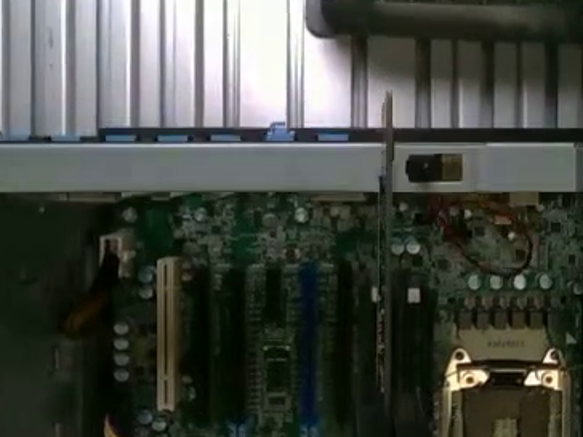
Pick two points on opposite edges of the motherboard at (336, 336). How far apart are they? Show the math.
Physical span ≈ 27.7 cm
Opposite edges: (112, 347), (582, 326)
Span in pixels = √((582 - 112)² + (347 - 326)²) = 470 px
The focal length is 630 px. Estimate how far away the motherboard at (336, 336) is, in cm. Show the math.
Distance = focal length × physical span / span in pixels = 630 × 27.7 / 470 = 37.1 cm
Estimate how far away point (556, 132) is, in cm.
37.7
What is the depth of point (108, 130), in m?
0.382
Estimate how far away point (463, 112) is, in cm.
39.2
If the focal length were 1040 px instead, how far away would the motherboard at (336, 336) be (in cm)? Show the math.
Distance = focal length × physical span / span in pixels = 1040 × 27.7 / 470 = 61.3 cm
